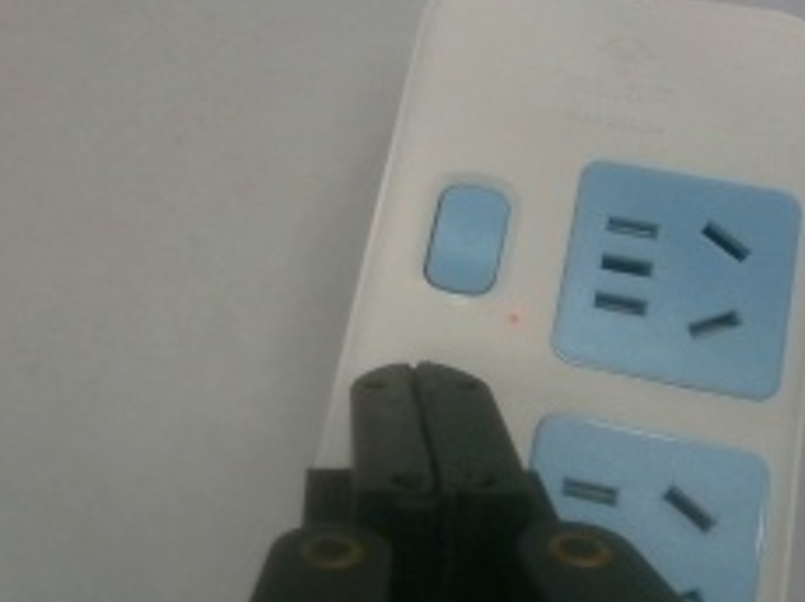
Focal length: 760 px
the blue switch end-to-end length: 2 cm
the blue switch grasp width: 1 cm
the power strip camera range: 12 cm
